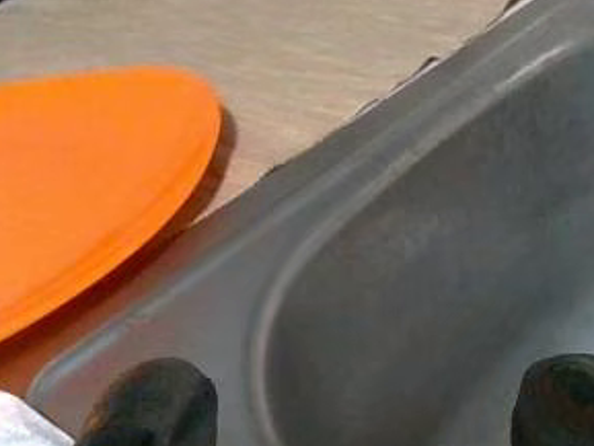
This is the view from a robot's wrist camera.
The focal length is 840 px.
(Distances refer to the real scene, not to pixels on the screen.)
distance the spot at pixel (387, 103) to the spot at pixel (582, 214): 5.5 inches.
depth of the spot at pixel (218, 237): 11.0 inches.
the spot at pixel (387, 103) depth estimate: 14.0 inches.
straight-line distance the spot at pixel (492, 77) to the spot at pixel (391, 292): 4.5 inches.
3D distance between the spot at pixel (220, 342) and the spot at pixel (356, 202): 3.5 inches.
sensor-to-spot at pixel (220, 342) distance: 9.2 inches.
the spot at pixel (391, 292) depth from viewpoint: 12.7 inches.
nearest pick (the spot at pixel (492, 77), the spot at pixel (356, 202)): The spot at pixel (356, 202).
